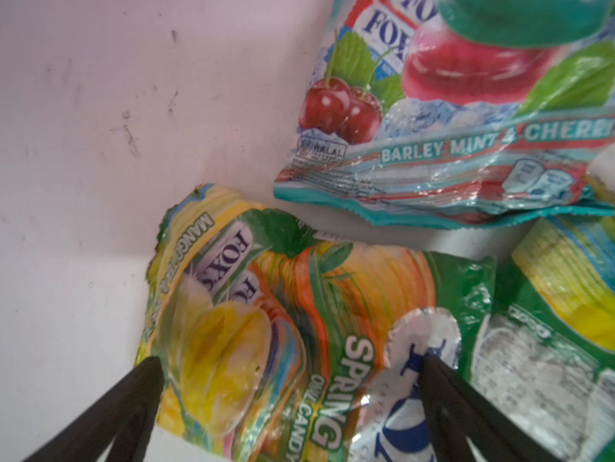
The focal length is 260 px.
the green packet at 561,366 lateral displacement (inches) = 4.4 to the right
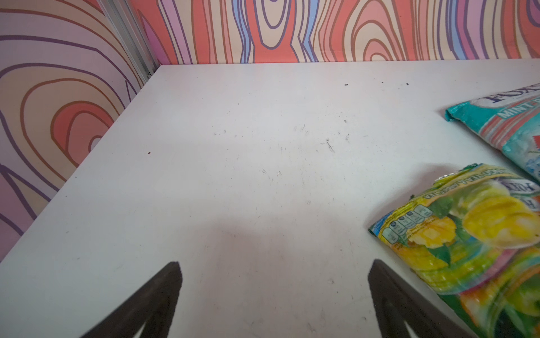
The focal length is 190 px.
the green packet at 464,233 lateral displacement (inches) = 5.3 to the right
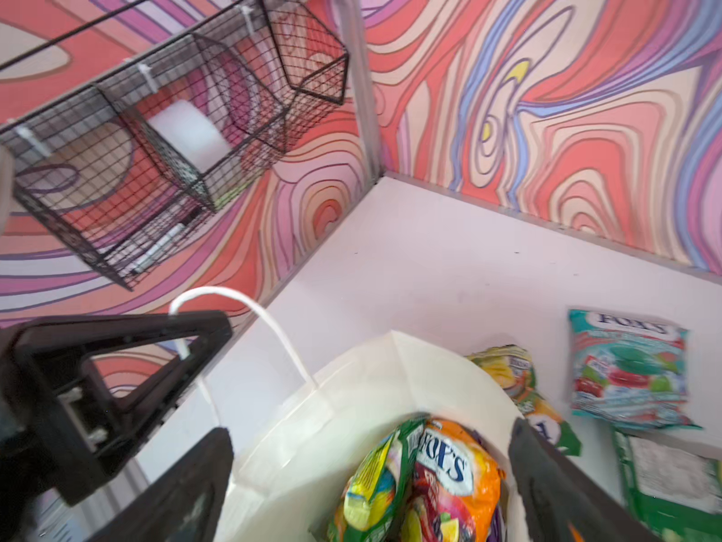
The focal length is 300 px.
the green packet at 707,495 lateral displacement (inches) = 13.7 to the right
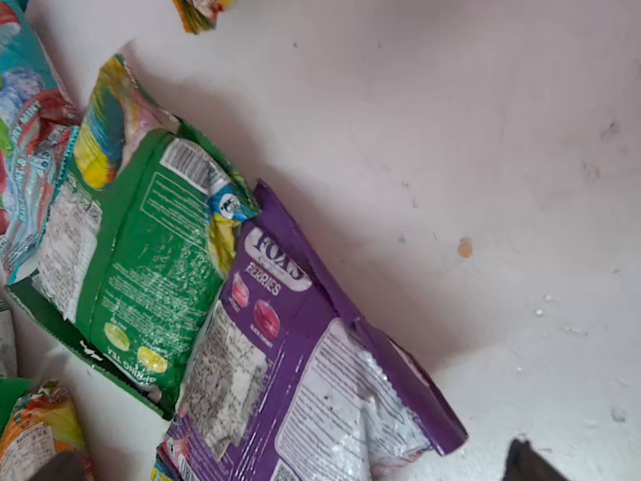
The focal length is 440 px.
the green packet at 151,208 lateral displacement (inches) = 2.6 to the left
